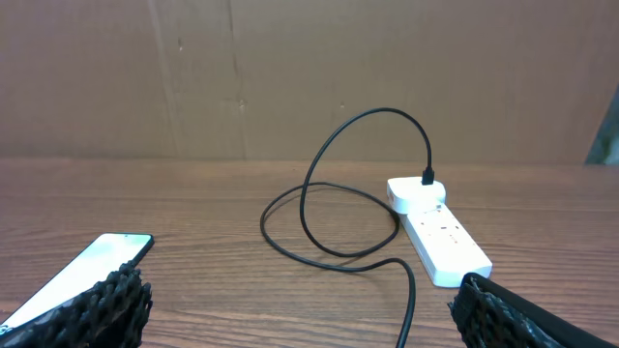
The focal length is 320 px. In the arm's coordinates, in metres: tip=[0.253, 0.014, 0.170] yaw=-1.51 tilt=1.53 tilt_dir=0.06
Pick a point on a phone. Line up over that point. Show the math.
Phone: pixel (117, 247)
Spot straight below the gripper: below the image
Offset right in the image ≈ -0.238 m
Offset up in the image ≈ 0.232 m
Image right, in the arm's axes = (cos(yaw), sin(yaw)) = (cos(-1.51), sin(-1.51)) = (0.061, -0.998)
Image up, in the arm's axes = (-sin(yaw), cos(yaw)) = (0.998, 0.061)
Move = offset right × image right + offset up × image up = -0.238 × (0.061, -0.998) + 0.232 × (0.998, 0.061) = (0.217, 0.252) m
Goal = tip + move = (0.253, 0.014) + (0.217, 0.252) = (0.470, 0.266) m
Distance to move = √(0.217² + 0.252²) = 0.333 m
Already lined up (within 0.02 m)? 0.333 ≥ 0.02, so no
